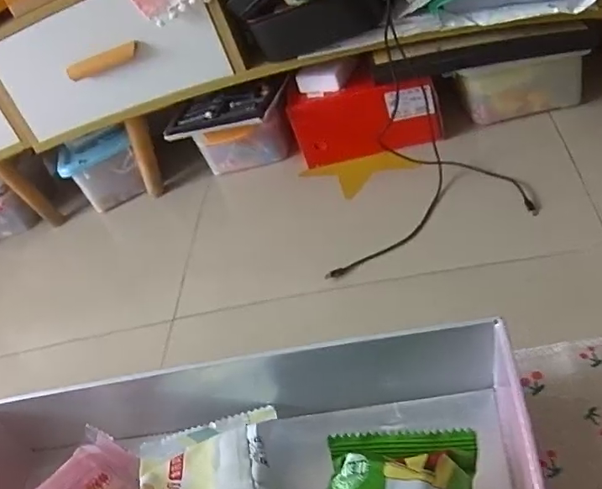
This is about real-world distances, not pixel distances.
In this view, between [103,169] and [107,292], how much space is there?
0.250 metres

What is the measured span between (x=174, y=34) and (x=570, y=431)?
804 mm

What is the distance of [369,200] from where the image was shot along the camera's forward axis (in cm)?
91.8

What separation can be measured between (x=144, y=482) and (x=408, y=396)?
0.116 meters

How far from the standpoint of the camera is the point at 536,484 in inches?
6.99

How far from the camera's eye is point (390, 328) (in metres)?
0.736

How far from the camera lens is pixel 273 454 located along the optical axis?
0.863 feet

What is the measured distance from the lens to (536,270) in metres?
0.735

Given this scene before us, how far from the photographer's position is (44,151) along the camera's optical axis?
3.604 feet

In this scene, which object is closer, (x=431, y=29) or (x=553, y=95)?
(x=431, y=29)

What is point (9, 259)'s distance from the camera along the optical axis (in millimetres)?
1140

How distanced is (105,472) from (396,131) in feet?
2.605

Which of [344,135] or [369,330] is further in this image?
[344,135]

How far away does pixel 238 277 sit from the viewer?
88.2cm

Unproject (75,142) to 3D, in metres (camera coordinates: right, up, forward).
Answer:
(-0.397, 0.195, 1.066)

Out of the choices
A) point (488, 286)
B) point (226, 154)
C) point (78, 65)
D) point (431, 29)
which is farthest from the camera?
point (226, 154)

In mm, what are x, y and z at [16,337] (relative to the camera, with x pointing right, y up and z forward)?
(-472, -135, 959)

